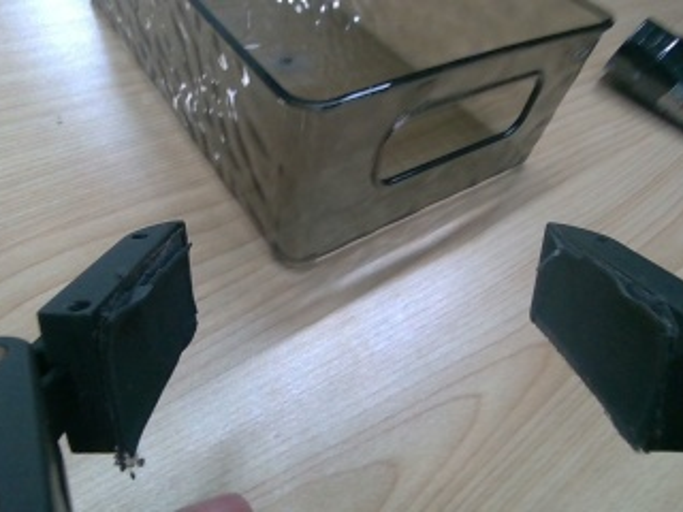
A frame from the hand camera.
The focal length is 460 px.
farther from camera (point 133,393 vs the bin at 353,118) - The bin at 353,118
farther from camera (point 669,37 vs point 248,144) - Point 669,37
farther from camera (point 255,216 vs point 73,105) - Point 73,105
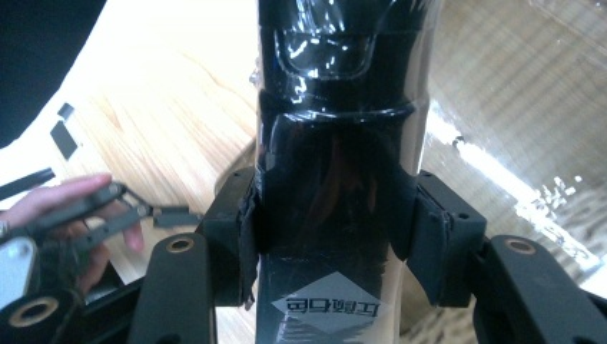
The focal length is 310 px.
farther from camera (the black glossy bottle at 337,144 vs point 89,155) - Point 89,155
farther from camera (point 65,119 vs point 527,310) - Point 65,119
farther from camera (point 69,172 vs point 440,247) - Point 69,172
